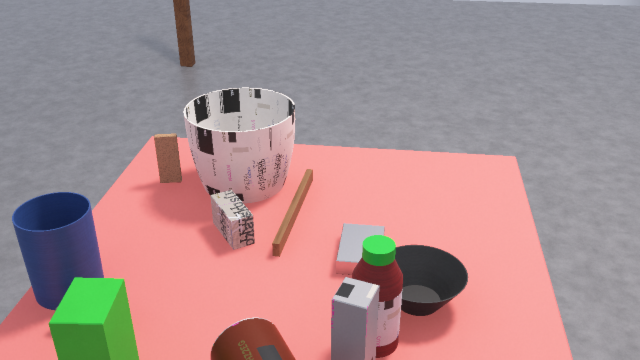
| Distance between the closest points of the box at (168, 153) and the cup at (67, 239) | 19.9 cm |
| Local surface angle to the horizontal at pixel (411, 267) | 56 degrees |
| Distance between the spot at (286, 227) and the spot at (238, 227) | 5.9 cm |
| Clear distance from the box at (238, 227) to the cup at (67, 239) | 14.7 cm |
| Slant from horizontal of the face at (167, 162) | 90 degrees |
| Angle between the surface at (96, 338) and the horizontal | 90 degrees |
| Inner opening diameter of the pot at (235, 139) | 14.3 cm |
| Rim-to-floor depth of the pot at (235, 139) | 10.8 cm |
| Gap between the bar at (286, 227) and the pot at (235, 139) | 2.2 cm |
